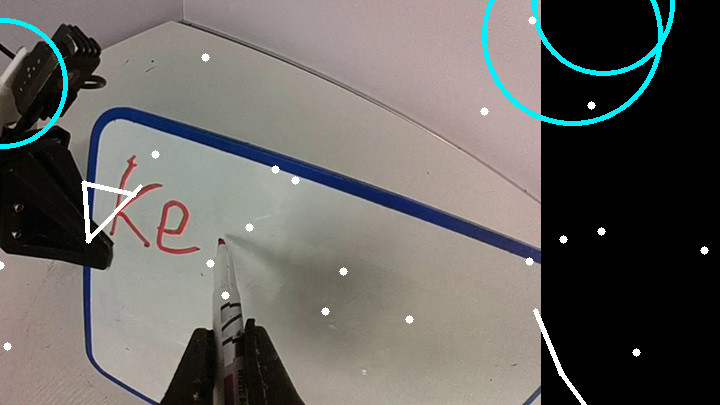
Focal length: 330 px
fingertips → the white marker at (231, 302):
0.6 inches
